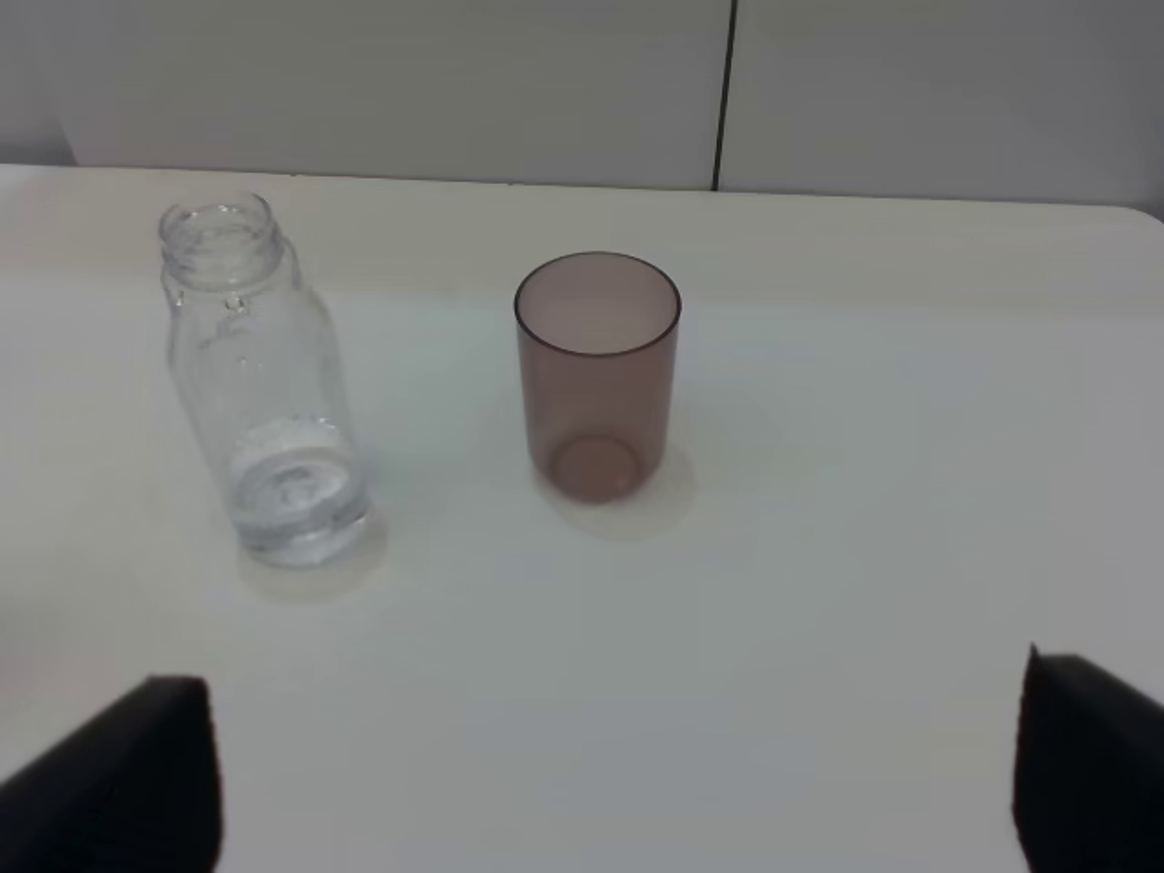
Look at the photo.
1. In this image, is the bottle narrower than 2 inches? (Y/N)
N
